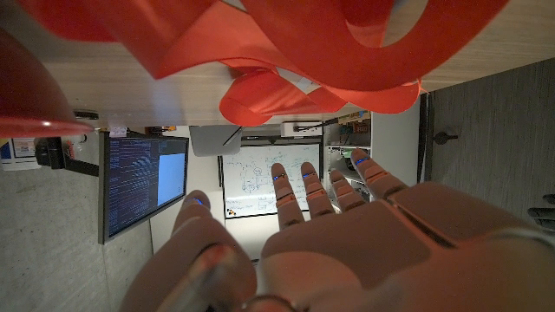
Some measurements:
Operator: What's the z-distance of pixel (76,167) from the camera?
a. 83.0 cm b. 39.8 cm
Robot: a.
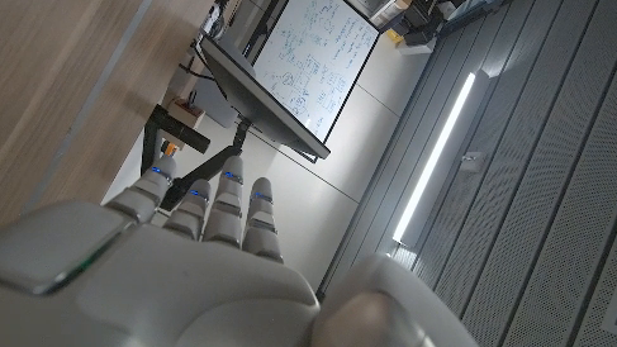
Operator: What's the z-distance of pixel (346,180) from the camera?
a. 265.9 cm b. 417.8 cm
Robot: a.
